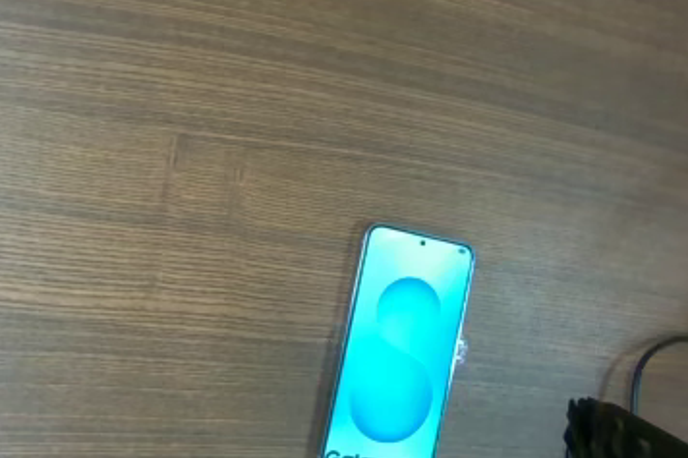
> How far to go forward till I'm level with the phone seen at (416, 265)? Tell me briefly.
240 millimetres along the approach axis.
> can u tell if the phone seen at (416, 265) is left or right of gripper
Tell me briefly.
My answer: right.
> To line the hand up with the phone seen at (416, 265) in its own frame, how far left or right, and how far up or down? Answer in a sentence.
Shift 74 millimetres to the right and 117 millimetres down.
